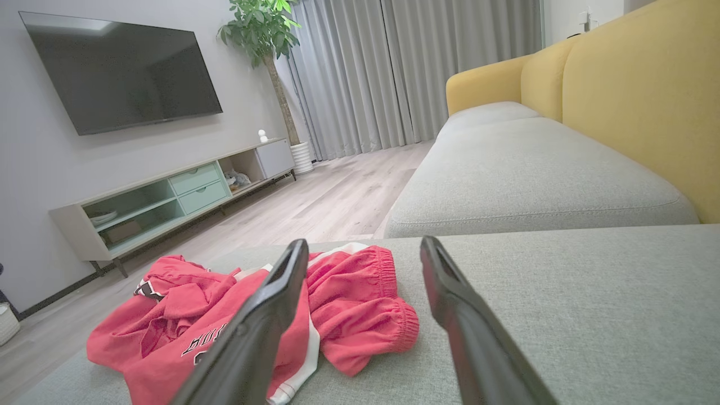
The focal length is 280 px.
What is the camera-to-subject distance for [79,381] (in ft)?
1.061

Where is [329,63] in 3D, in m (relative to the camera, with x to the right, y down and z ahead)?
(-0.401, -2.101, 3.568)

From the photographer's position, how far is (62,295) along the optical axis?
1652 millimetres

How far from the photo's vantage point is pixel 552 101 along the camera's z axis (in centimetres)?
133.3

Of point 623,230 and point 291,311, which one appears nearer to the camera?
point 291,311

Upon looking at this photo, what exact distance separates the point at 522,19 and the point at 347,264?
12.092ft

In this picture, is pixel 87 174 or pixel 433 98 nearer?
pixel 87 174

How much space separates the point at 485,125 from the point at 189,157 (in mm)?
2391

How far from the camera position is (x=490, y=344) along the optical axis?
0.063 meters

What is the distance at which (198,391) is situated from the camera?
56 mm

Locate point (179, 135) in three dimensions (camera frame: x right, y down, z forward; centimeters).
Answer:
(-155.8, -78.1, 236.7)

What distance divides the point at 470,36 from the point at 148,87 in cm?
312.5

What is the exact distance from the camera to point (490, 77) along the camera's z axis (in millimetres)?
2329

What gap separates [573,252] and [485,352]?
323 mm

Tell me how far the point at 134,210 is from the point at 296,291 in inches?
94.28

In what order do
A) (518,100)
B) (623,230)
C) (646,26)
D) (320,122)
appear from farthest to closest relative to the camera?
1. (320,122)
2. (518,100)
3. (646,26)
4. (623,230)

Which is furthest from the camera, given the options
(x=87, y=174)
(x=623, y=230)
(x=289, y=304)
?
(x=87, y=174)

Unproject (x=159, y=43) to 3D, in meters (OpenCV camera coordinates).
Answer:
(-1.611, -1.467, 2.153)

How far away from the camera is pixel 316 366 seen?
0.245 metres

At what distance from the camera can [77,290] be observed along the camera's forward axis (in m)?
1.692

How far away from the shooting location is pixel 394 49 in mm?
3262

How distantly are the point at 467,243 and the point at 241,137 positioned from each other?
10.162ft

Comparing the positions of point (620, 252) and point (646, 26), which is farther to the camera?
point (646, 26)
